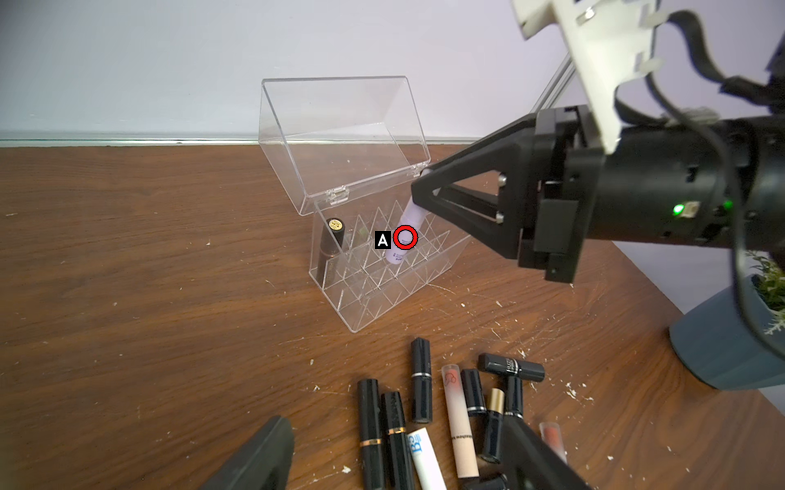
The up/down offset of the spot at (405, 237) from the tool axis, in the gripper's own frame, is 0.2 inches up.
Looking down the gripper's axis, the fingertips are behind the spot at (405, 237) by 5.9 inches.
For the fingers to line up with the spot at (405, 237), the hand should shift 0.4 inches to the right.
